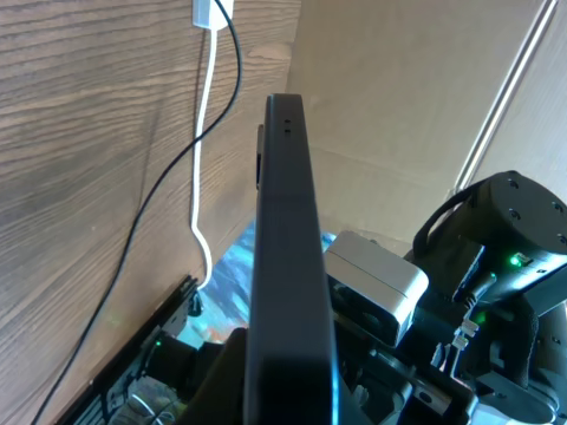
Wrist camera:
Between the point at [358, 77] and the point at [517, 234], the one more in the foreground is the point at [517, 234].
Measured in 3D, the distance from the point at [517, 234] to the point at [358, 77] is 684mm.
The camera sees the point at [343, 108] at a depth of 848mm.
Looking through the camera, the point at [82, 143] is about 329mm away.
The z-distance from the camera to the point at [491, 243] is 205mm.
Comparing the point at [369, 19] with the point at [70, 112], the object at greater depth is the point at [369, 19].
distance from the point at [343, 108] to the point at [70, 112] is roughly 639mm
